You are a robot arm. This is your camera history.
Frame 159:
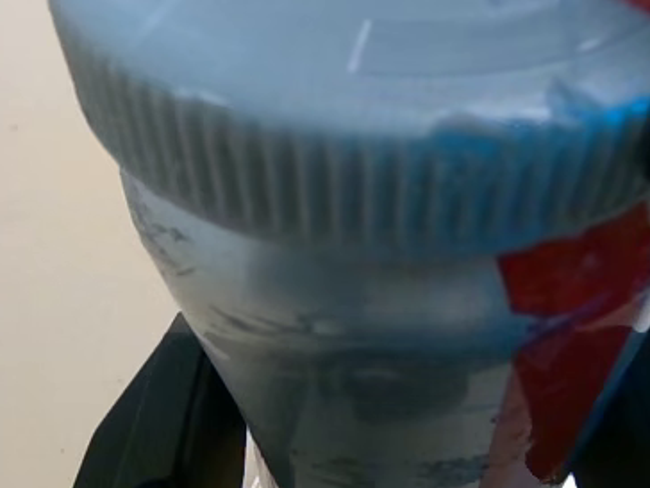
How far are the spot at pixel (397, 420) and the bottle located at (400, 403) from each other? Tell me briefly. It's about 0.004 m.
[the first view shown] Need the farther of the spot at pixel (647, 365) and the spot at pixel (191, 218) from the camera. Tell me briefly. The spot at pixel (647, 365) is the farther one.
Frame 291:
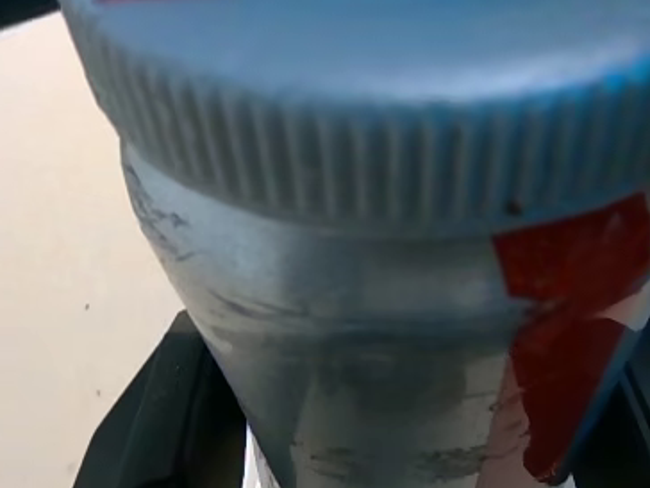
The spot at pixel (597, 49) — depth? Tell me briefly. I'd estimate 0.046 m.
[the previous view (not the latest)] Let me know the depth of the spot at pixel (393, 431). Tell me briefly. Estimated at 0.075 m.
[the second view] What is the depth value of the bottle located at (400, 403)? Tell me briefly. Approximately 0.069 m.
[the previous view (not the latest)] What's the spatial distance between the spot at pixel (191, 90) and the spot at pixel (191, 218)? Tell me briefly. That's roughly 0.014 m.
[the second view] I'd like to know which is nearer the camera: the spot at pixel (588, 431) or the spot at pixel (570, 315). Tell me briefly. The spot at pixel (570, 315), I think.
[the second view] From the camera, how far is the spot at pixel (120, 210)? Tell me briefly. I'd say 0.307 m.
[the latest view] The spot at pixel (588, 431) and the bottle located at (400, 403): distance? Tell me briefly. Close to 0.034 m.
